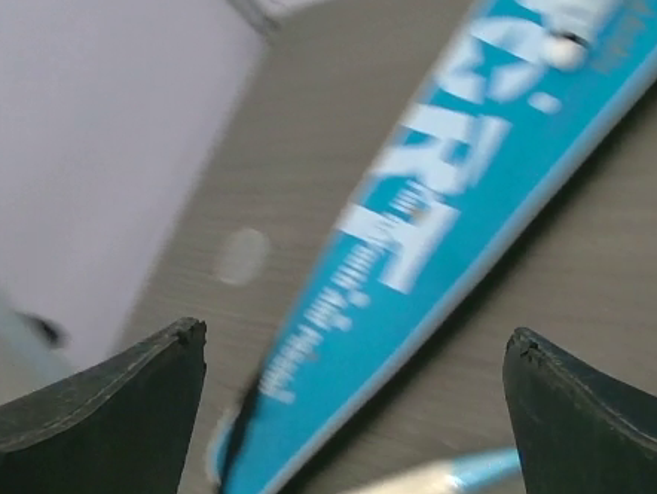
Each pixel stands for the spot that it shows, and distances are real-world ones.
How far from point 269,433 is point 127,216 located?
479 millimetres

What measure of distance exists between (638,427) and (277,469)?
394 millimetres

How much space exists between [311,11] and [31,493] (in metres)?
0.861

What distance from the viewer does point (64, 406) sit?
0.092m

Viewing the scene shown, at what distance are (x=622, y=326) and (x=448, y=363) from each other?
12.2 cm

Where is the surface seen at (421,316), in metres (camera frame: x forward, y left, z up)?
(0.431, -0.070, -0.052)

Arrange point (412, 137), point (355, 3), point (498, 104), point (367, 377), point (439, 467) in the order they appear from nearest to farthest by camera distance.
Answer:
point (439, 467) < point (367, 377) < point (498, 104) < point (412, 137) < point (355, 3)

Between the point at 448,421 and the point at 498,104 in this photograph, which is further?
the point at 498,104

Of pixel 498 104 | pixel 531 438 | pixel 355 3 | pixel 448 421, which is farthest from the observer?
pixel 355 3

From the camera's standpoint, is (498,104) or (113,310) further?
(113,310)

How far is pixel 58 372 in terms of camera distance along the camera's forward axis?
0.859 feet

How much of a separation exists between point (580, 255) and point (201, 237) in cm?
47.7

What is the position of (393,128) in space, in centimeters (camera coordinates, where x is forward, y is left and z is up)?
(59.6, -6.7, 12.0)

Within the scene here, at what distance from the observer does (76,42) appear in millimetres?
776

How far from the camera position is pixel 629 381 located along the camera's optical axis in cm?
33.2

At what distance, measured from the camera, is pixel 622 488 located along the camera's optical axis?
0.261 feet

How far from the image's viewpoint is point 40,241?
2.484 ft

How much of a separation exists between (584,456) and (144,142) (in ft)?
2.734

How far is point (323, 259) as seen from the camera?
52.5cm

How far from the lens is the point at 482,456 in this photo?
0.368m

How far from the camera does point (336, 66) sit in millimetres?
730

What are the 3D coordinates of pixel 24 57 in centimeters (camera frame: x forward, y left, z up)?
(73.5, 36.9, 23.0)

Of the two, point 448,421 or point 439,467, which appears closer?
point 439,467
